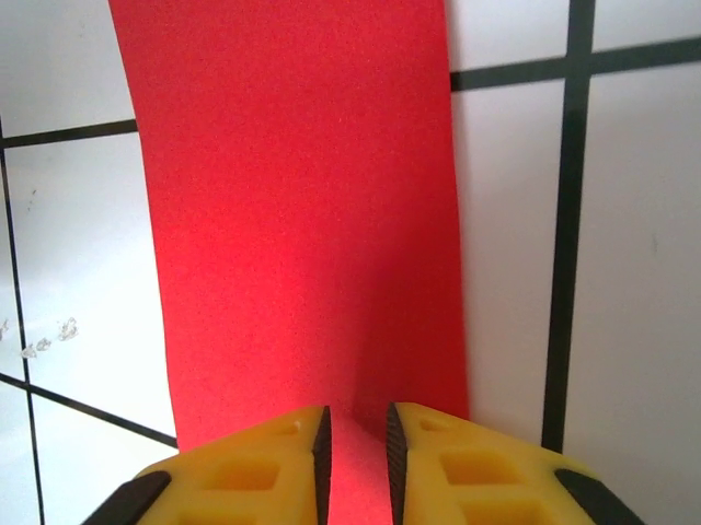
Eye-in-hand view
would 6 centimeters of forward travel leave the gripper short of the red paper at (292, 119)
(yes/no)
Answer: no
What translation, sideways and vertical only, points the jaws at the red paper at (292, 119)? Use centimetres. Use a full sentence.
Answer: For the TCP to aim directly at the red paper at (292, 119), the required in-plane correction is 1.6 centimeters left and 5.8 centimeters up.
